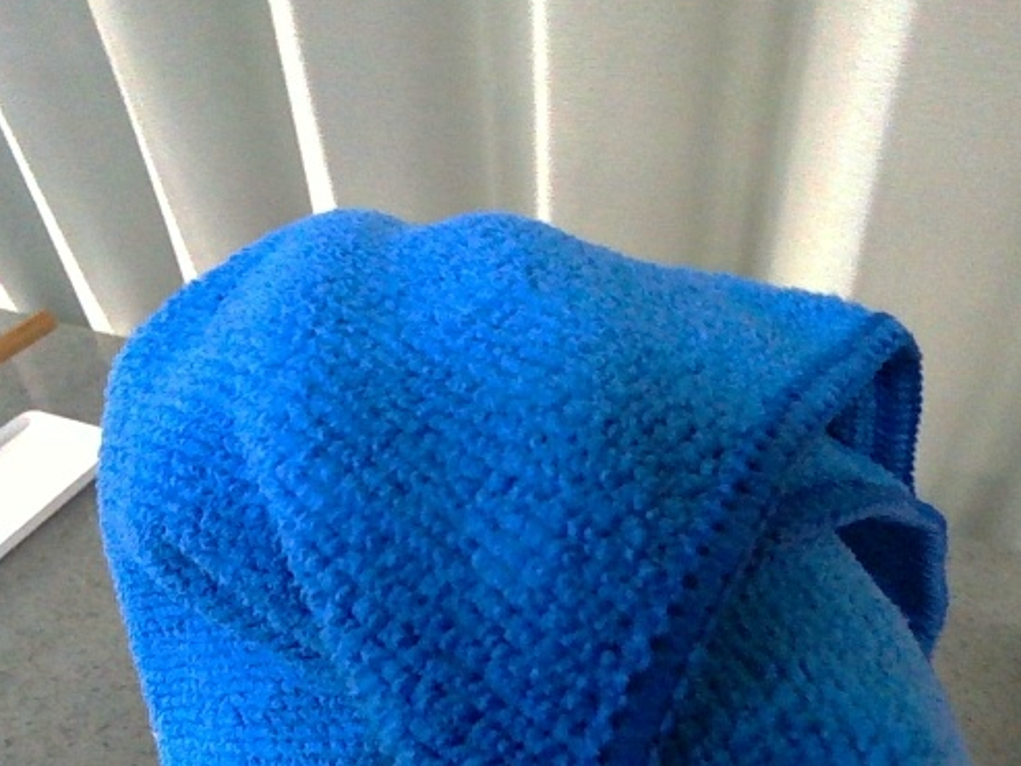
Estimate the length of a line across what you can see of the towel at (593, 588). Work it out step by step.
Actual span ≈ 10.5 cm
Endpoints: (117, 588), (945, 588)
Apparent span = 945 - 117 = 828 px
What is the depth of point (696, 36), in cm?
41.2
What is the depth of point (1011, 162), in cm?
36.8
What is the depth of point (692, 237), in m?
0.48
